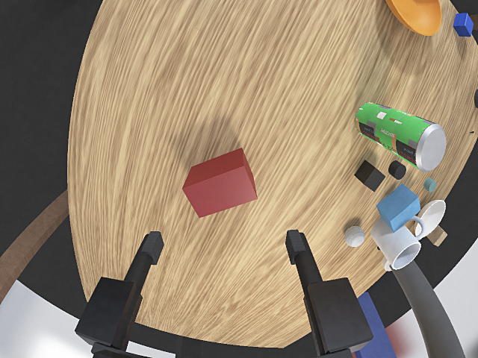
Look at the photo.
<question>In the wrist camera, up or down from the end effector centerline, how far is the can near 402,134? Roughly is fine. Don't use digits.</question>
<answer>up by six centimetres</answer>
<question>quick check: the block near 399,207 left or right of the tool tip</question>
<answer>right</answer>
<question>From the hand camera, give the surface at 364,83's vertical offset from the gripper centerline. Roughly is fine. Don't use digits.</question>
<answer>up by eleven centimetres</answer>
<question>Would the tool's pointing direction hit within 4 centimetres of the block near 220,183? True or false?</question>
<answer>true</answer>
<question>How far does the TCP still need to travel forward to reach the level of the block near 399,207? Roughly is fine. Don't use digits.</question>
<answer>thirteen centimetres</answer>
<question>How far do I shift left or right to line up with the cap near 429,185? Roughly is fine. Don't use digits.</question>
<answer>right by forty centimetres</answer>
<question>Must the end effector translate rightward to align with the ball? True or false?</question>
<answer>true</answer>
